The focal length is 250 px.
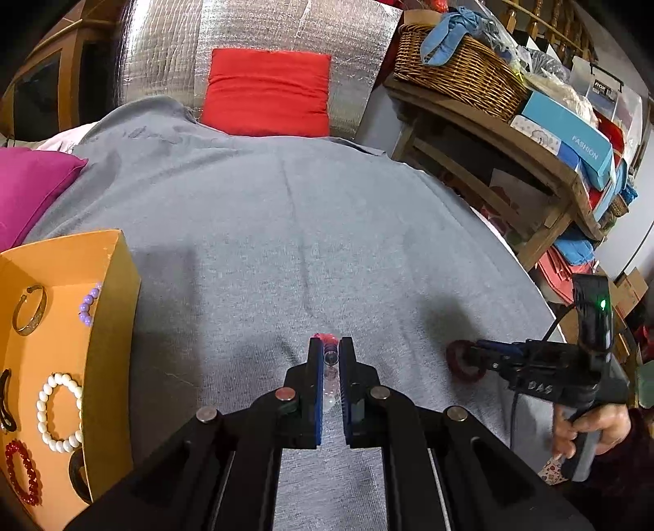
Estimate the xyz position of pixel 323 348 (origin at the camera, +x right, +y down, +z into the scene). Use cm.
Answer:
(-0.1, 3.2, 11.7)

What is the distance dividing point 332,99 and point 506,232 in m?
0.793

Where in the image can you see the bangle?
(458, 370)

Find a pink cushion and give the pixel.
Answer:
(29, 192)

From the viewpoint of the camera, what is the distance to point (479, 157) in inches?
29.92

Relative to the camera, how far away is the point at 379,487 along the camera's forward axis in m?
0.128

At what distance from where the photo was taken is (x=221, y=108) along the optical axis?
1.785ft

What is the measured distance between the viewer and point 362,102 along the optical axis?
79.8 cm

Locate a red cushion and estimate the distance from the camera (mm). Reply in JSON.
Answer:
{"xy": [268, 92], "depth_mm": 581}

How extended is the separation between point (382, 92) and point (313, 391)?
3.685 feet

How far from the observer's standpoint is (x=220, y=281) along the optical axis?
21.6 cm

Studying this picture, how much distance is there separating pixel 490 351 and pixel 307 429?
21.1cm

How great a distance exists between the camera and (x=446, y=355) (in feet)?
0.721

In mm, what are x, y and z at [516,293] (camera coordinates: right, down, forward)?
(329, 23, 343)

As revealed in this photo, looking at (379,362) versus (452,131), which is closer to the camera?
(379,362)

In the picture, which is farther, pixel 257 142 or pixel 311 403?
pixel 257 142

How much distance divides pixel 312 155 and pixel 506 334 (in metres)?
0.483

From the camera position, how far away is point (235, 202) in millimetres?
302

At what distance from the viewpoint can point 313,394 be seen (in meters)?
0.081

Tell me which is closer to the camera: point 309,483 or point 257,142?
point 309,483

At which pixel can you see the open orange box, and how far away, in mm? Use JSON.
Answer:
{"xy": [113, 327], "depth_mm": 124}
